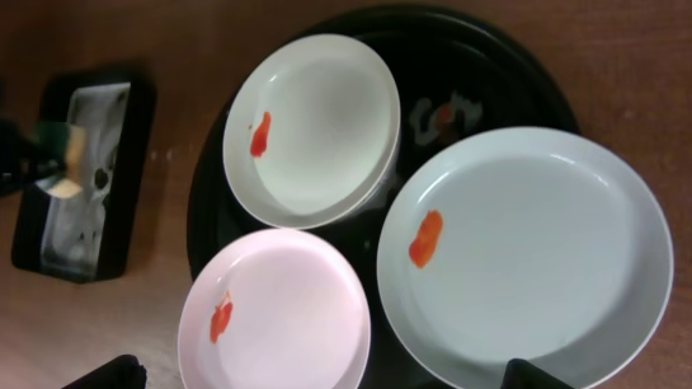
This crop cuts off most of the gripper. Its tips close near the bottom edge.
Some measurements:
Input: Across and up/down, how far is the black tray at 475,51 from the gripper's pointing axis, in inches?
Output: The gripper should go 5.0 inches right and 2.5 inches up.
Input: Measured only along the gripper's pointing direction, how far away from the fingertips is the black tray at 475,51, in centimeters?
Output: About 29.7 centimeters.
